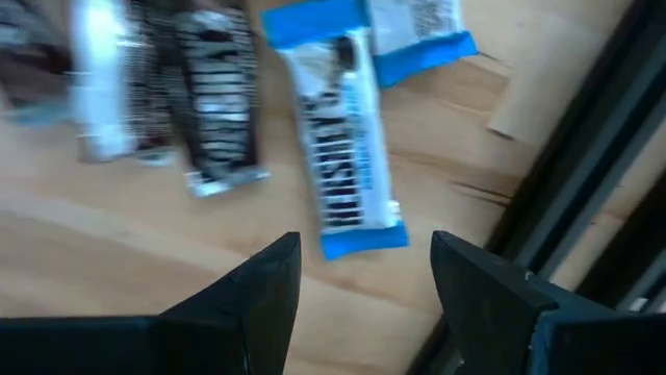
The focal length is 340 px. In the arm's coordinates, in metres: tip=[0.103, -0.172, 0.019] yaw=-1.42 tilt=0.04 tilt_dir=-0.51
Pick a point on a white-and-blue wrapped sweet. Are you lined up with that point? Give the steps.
White-and-blue wrapped sweet: pixel (343, 156)
Where the gripper would land: (365, 218)
Gap right in the image ≈ -0.008 m
Gap up in the image ≈ 0.023 m
Image right, in the arm's axes = (cos(yaw), sin(yaw)) = (cos(-1.42), sin(-1.42)) = (0.150, -0.989)
Image up, in the arm's axes = (-sin(yaw), cos(yaw)) = (0.989, 0.150)
Move = gap right * image right + gap up * image up = -0.008 * (0.150, -0.989) + 0.023 * (0.989, 0.150) = (0.022, 0.011) m
Goal = tip + move = (0.103, -0.172) + (0.022, 0.011) = (0.125, -0.161) m
Length of the move = sqrt(0.022^2 + 0.011^2) = 0.025 m
Lined up (within 0.02 m)? 0.025 >= 0.02, so no
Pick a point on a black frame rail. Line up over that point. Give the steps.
Black frame rail: pixel (583, 198)
Where the gripper would land: (365, 218)
Gap right in the image ≈ 0.084 m
Gap up in the image ≈ 0.007 m
Image right, in the arm's axes = (cos(yaw), sin(yaw)) = (cos(-1.42), sin(-1.42)) = (0.150, -0.989)
Image up, in the arm's axes = (-sin(yaw), cos(yaw)) = (0.989, 0.150)
Move = gap right * image right + gap up * image up = 0.084 * (0.150, -0.989) + 0.007 * (0.989, 0.150) = (0.020, -0.082) m
Goal = tip + move = (0.103, -0.172) + (0.020, -0.082) = (0.123, -0.254) m
Length of the move = sqrt(0.020^2 + (-0.082)^2) = 0.084 m
Lined up already (within 0.02 m)? 0.084 >= 0.02, so no
